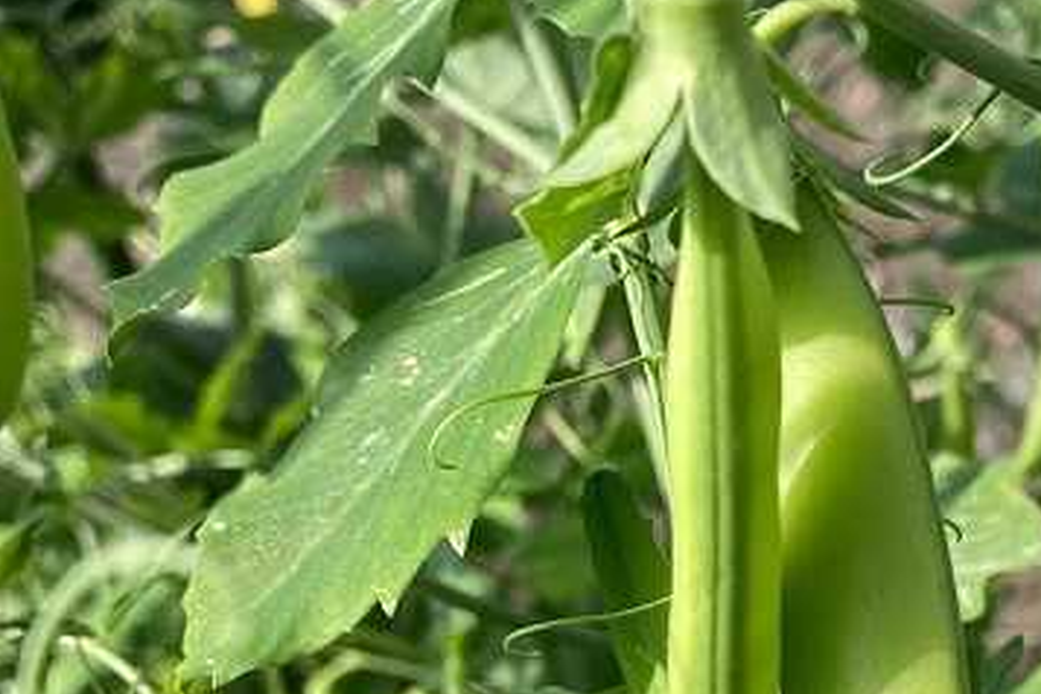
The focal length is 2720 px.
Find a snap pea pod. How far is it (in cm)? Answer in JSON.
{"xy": [712, 660], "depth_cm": 20.3}
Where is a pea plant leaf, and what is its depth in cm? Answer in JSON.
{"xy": [383, 465], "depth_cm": 23.5}
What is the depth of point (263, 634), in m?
0.23
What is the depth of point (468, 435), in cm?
23.1
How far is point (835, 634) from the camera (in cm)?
21.2
